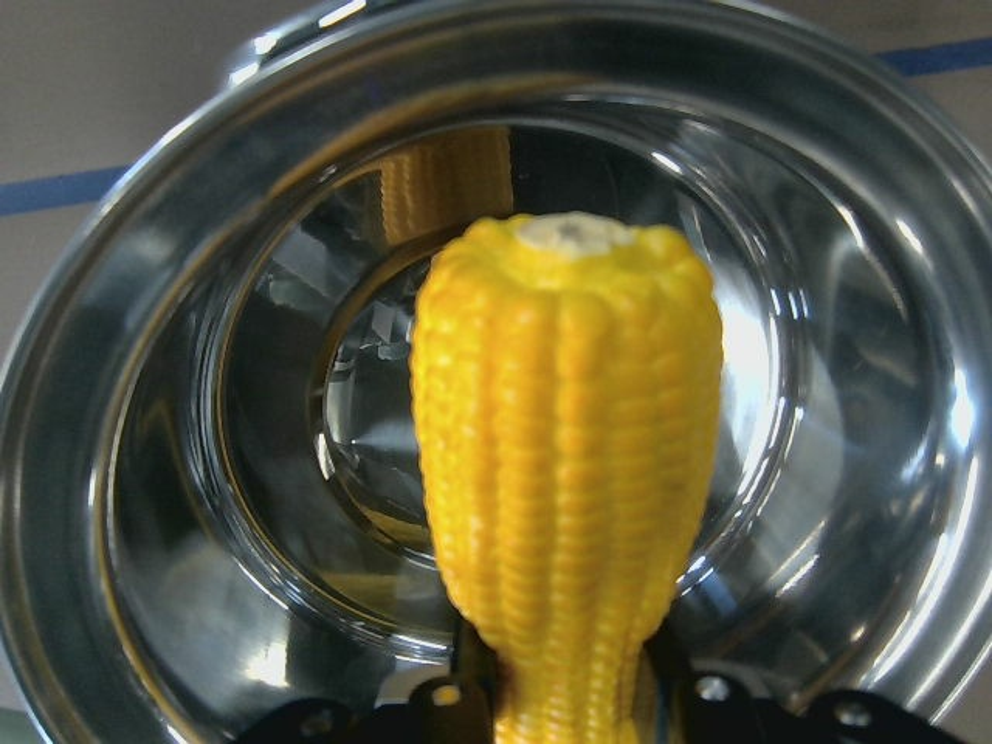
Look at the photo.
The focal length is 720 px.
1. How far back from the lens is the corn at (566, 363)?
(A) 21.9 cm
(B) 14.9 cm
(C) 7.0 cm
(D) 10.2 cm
D
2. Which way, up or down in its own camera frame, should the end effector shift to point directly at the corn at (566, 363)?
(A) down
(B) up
B
